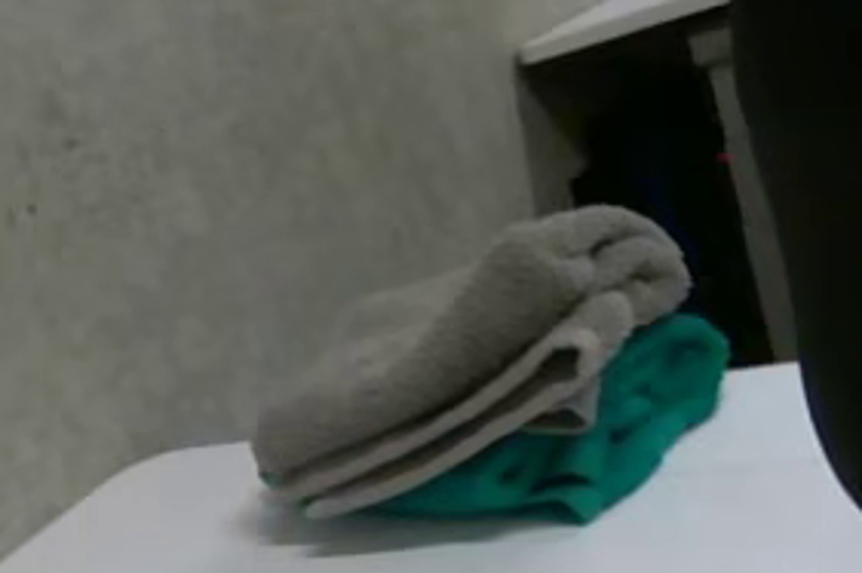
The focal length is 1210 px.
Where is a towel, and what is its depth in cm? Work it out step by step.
Position in the image: (437, 366)
Edge pixels: (258, 463), (681, 260)
Apparent size = √((681 − 258)² + (463 − 260)²) = 469 px
Actual size ≈ 24.3 cm
Depth = focal length × actual size ÷ apparent size = 1210 × 24.3 ÷ 469 = 62.7 cm
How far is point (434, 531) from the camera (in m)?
0.62
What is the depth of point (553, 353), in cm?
55.4
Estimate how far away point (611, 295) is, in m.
0.57
